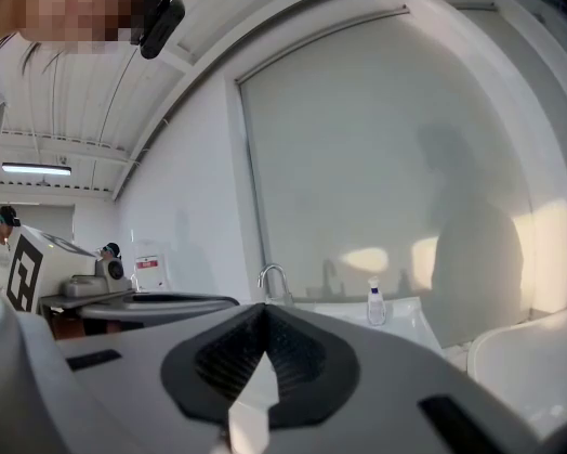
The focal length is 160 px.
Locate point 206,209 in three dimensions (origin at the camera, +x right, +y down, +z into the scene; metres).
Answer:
(-0.491, -0.110, 0.969)

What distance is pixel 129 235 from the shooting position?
1994 millimetres

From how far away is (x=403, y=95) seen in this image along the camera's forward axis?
1.909 feet

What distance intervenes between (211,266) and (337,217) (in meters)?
0.781

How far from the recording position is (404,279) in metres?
0.607

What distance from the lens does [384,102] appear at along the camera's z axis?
0.629 metres

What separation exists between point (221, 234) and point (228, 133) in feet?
2.021

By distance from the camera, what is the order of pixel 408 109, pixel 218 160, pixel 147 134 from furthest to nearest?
pixel 147 134
pixel 218 160
pixel 408 109

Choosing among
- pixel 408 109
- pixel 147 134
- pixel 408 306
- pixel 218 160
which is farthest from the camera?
pixel 147 134

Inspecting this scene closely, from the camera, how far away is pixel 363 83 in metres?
0.668

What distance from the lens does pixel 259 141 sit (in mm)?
961

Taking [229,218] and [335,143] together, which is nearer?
[335,143]

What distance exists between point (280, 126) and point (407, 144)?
27.00 inches

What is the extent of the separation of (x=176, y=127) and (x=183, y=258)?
122.9cm

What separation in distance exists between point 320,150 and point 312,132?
0.121 m

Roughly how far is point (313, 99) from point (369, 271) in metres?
0.962

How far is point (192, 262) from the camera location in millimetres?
1054

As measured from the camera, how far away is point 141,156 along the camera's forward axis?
174.1 cm

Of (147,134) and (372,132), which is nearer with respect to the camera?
(372,132)

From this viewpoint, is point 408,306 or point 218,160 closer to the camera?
point 408,306

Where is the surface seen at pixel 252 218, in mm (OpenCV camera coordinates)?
(-177, -50, 922)

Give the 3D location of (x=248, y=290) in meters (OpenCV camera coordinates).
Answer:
(-0.182, 0.336, 0.810)

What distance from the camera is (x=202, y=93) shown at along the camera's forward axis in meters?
1.054
